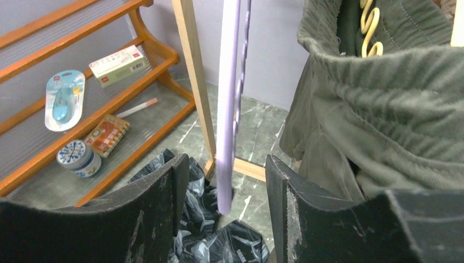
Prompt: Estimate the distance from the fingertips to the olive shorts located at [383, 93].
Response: Distance from the claw tips to the olive shorts located at [383, 93] is estimated at 9 centimeters.

